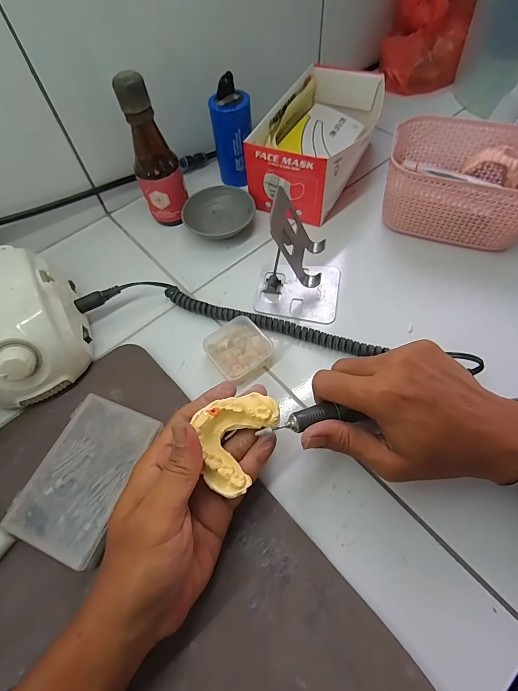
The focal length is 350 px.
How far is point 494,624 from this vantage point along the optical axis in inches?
9.51

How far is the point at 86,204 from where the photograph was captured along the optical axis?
45.3cm

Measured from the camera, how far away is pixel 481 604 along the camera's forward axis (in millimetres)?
248

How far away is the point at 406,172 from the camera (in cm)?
36.2

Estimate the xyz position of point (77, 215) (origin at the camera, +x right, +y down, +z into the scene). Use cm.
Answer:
(-23.1, -16.7, 45.0)

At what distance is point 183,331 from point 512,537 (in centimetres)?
33.4

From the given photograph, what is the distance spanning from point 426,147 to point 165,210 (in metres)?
0.330

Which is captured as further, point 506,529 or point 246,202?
point 246,202

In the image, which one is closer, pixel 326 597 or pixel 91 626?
pixel 91 626

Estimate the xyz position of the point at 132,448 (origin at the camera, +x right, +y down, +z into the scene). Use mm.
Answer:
(-110, 89, 306)

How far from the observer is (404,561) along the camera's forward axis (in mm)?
262

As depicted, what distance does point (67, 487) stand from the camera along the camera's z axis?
282 millimetres

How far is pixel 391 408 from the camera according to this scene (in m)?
0.237

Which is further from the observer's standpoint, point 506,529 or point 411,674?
point 506,529

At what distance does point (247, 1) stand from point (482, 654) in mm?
747

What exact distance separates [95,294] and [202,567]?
27.6 cm

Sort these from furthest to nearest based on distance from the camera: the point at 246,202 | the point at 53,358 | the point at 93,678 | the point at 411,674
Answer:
the point at 246,202
the point at 53,358
the point at 411,674
the point at 93,678

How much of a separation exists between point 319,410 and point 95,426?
19.5 centimetres

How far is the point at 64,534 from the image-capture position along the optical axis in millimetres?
264

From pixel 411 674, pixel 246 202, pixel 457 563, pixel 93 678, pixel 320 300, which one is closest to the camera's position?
pixel 93 678

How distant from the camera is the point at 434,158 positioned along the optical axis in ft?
1.437

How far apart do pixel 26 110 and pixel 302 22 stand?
1.304ft

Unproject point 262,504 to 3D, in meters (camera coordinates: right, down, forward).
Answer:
(0.003, 0.129, 0.285)
